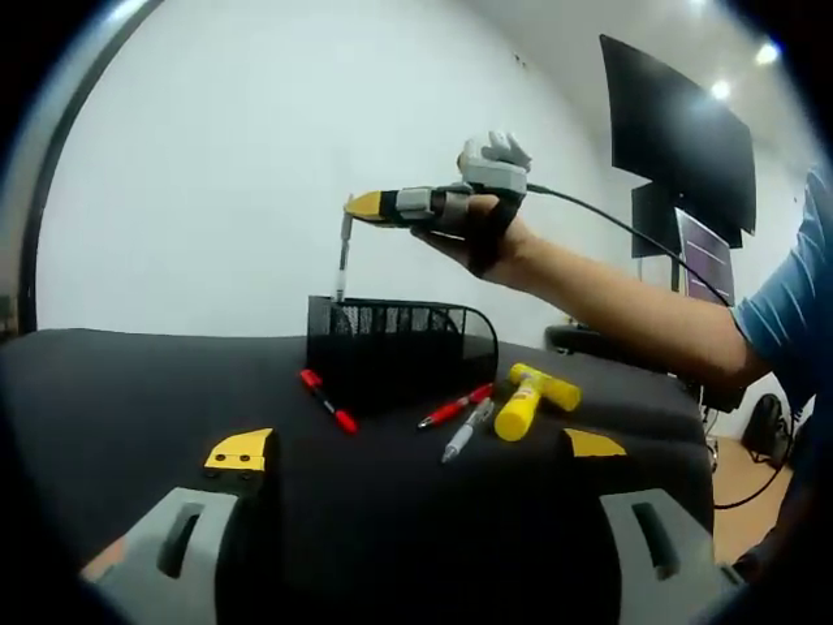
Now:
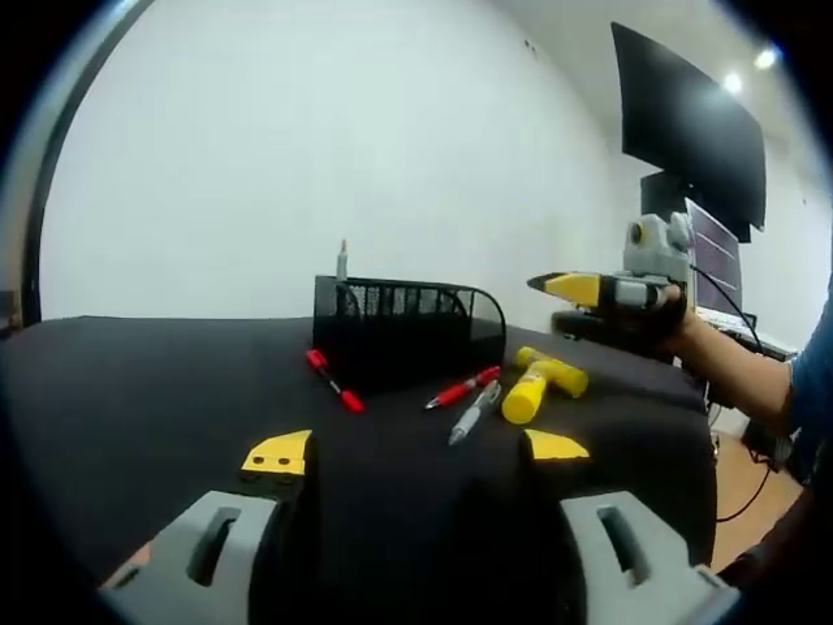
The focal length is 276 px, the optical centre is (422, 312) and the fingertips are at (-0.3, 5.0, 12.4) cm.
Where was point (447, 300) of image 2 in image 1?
[439, 318]
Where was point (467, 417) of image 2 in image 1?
[460, 435]
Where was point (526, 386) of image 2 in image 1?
[518, 402]
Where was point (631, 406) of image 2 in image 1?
[625, 420]
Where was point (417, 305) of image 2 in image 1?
[409, 324]
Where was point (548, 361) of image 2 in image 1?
[541, 377]
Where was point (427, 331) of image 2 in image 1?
[419, 349]
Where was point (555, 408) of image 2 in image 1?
[547, 424]
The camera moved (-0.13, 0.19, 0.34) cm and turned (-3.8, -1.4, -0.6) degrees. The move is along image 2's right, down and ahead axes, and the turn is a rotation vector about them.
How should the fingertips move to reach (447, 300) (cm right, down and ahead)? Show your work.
In image 1: (439, 318)
Lens distortion: small
Without the rotation = (439, 318) rotated by (3.8, 1.4, 0.6) degrees = (446, 300)
Parallax in x = 446 − 447 = -1 px, too small to triangulate
Depth by eye ≈ 38.0 cm
Right of the camera = (x − centre x) × depth ÷ focal length = (447 − 422) × 38.0 ÷ 276 = 3.4 cm
Down from the camera = (y − centre y) × depth ÷ focal length = (300 − 312) × 38.0 ÷ 276 = -1.7 cm
From the fingertips = (right, down, depth) − fingertips = (3.4, -1.7, 38.0) − (-0.3, 5.0, 12.4) = (3.7, -6.7, 25.6) cm
Between the fingers? no
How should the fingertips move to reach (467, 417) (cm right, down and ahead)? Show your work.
In image 1: (460, 435)
Lens distortion: small
Without the rotation = (460, 435) rotated by (3.8, 1.4, 0.6) degrees = (465, 414)
Parallax in y = 414 − 417 = -3 px, too small to triangulate
Depth by eye ≈ 19.5 cm
Right of the camera ≈ 3.4 cm
Down from the camera ≈ 7.9 cm
From the fingertips = (right, down, depth) − fingertips = (3.4, 7.9, 19.5) − (-0.3, 5.0, 12.4) = (3.7, 2.9, 7.1) cm
Between the fingers? no
